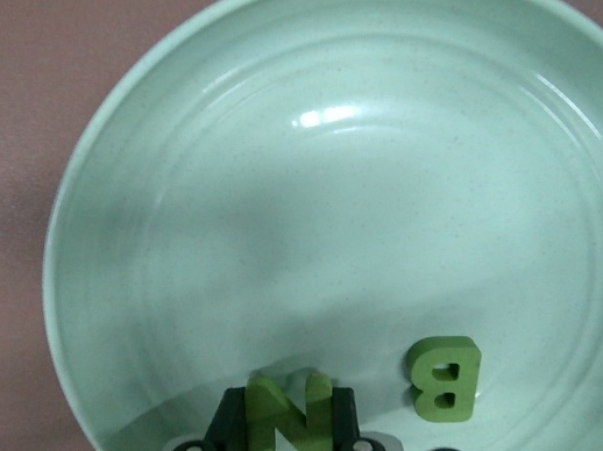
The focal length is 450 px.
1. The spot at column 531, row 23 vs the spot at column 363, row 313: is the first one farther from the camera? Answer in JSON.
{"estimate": false}
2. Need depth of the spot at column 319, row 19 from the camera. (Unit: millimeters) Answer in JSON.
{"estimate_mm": 124}
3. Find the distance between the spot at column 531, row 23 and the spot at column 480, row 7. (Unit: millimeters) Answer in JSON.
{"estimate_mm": 14}
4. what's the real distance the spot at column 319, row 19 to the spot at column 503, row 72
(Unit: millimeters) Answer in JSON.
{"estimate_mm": 57}
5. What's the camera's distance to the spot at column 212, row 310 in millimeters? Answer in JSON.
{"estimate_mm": 156}
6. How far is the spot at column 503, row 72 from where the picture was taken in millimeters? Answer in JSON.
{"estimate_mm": 133}
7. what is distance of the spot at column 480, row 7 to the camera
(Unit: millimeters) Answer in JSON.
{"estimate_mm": 119}
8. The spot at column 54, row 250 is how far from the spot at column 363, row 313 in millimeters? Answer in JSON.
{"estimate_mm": 98}
